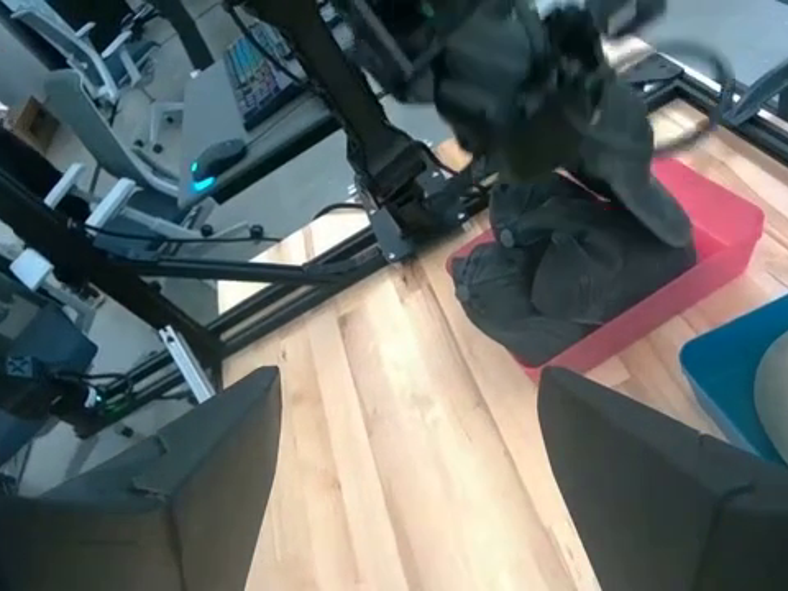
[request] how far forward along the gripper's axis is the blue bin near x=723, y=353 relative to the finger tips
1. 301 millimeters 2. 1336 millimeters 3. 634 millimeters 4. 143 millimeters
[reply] 1.
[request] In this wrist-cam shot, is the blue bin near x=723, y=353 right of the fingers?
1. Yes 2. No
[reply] 1.
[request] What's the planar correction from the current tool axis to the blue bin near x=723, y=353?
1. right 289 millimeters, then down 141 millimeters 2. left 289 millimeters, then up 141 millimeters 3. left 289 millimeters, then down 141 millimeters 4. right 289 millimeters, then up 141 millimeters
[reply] 1.
